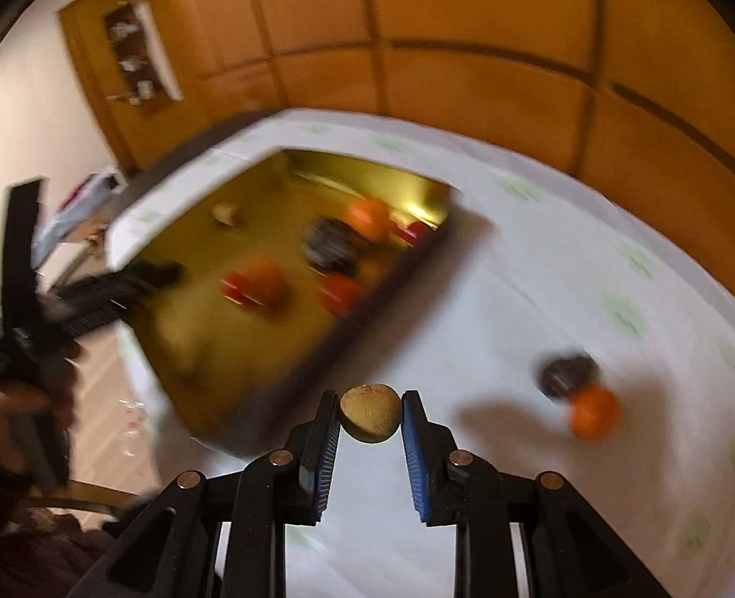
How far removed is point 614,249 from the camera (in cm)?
26.0

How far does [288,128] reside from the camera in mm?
566

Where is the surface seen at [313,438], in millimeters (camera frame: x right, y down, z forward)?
(-17, 42, 85)

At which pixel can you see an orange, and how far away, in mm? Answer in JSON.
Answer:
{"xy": [594, 412], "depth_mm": 147}

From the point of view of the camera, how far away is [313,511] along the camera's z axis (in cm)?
6.1

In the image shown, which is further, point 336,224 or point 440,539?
point 336,224

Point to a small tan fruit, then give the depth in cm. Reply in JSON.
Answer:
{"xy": [369, 412], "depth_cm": 10.5}

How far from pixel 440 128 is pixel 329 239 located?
0.372 metres

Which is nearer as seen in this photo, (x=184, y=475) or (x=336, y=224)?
(x=184, y=475)

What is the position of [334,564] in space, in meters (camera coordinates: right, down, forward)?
(-0.021, 0.166, 0.138)

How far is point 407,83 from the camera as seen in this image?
0.446m

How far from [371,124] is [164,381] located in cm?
51.6

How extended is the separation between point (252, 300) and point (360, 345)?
0.104 m

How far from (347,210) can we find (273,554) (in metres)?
0.329

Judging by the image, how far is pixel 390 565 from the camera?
0.442 feet

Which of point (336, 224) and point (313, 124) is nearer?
point (336, 224)

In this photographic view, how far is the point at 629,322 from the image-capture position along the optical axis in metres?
0.209

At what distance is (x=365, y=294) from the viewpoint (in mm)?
192

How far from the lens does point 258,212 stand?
36.7 centimetres

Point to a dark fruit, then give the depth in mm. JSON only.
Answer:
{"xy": [568, 374], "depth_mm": 166}
